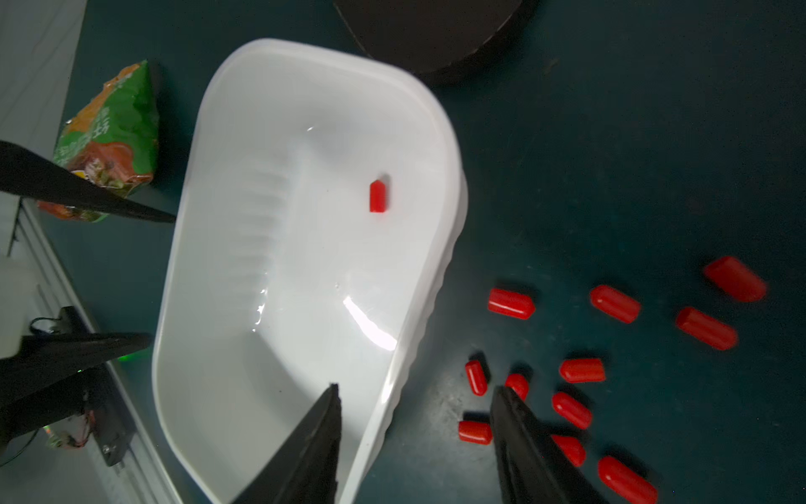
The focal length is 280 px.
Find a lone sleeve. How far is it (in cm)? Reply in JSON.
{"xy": [378, 196], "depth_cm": 18.8}
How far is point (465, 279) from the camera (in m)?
0.175
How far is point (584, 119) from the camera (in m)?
0.149
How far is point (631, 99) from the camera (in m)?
0.141
